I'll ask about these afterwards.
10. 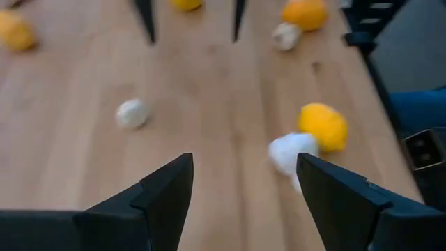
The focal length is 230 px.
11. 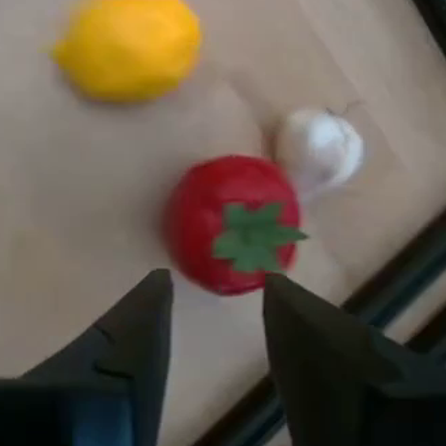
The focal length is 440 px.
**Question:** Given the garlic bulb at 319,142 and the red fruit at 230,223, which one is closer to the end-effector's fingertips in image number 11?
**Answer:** the red fruit

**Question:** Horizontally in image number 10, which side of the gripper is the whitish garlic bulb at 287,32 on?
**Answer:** right

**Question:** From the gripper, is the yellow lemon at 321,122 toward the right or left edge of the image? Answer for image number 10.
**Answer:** right

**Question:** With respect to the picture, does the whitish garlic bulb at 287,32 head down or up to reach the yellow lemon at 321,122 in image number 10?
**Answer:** down

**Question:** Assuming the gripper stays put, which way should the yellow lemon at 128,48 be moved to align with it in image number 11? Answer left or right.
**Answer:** right

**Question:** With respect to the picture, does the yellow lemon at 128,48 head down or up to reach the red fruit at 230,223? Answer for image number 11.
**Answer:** down

